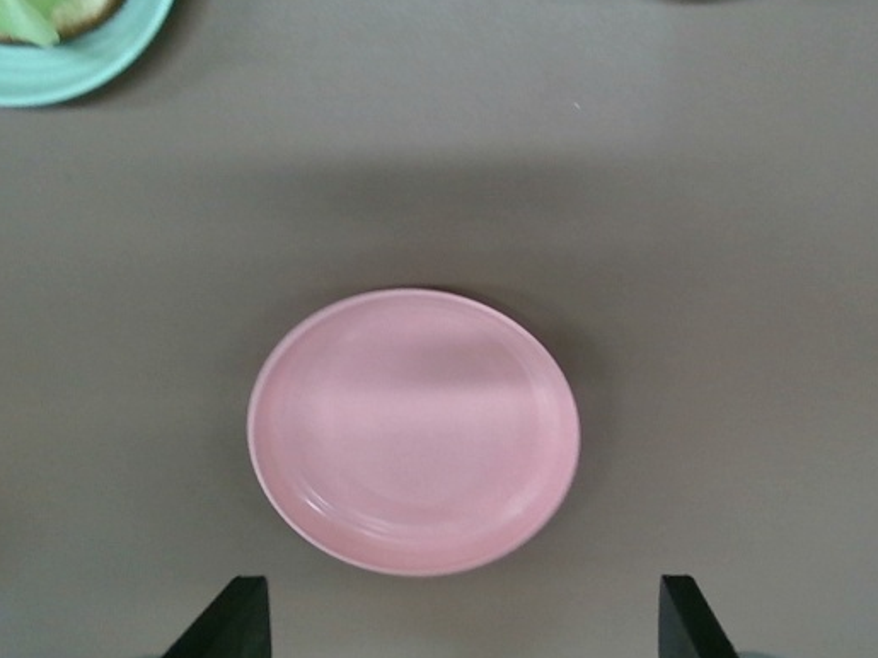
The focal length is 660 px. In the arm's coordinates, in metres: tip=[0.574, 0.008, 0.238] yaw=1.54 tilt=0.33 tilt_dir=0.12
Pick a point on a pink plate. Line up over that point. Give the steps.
Pink plate: pixel (413, 428)
Going straight down, the gripper lands at: (466, 278)
Gap right in the image ≈ -0.039 m
Gap up in the image ≈ -0.097 m
Image right, in the arm's axes = (cos(yaw), sin(yaw)) = (cos(1.54), sin(1.54)) = (0.031, 1.000)
Image up, in the arm's axes = (-sin(yaw), cos(yaw)) = (-1.000, 0.031)
Move = gap right × image right + gap up × image up = -0.039 × (0.031, 1.000) + (-0.097) × (-1.000, 0.031) = (0.096, -0.042) m
Target = tip + move = (0.574, 0.008) + (0.096, -0.042) = (0.670, -0.034) m
Distance to move = √(0.096² + (-0.042)²) = 0.105 m
Lined up before moving (within 0.02 m)? 0.105 ≥ 0.02, so no
